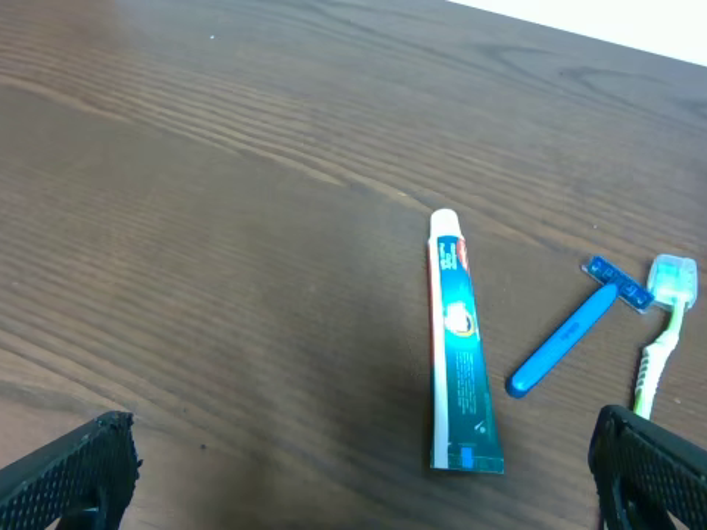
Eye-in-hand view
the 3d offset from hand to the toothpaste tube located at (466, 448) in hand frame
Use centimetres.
Right 5.0 centimetres, down 9.1 centimetres and forward 8.2 centimetres

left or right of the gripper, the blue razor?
Right

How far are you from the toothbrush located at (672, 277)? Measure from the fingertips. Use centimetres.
~26.6 centimetres

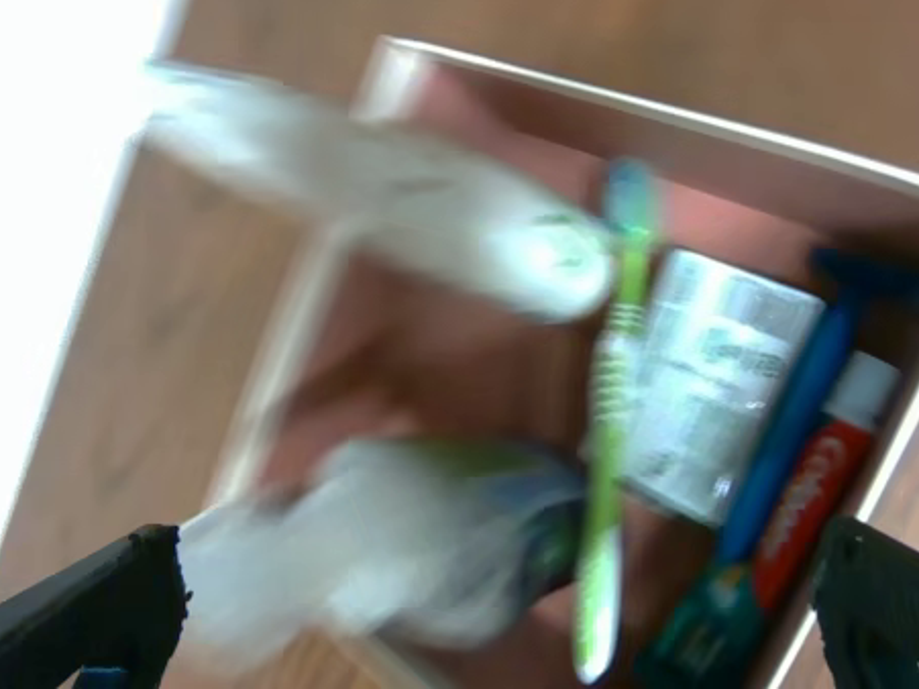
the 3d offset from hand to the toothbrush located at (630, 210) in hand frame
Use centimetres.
Right 5.6 centimetres, up 0.0 centimetres and forward 17.3 centimetres

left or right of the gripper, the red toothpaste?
Right

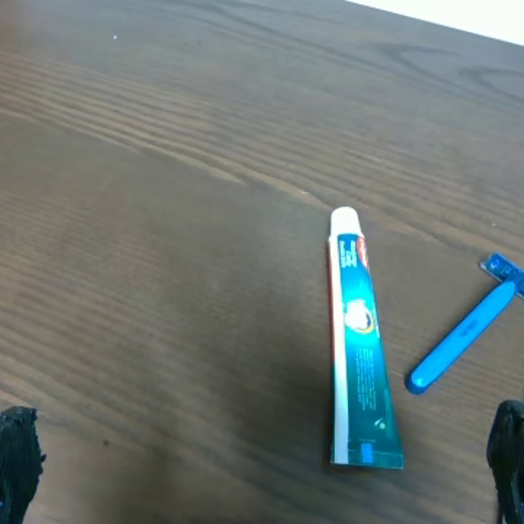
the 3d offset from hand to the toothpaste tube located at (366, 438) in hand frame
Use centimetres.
Right 5.0 centimetres, down 9.0 centimetres and forward 8.3 centimetres

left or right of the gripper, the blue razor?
Right

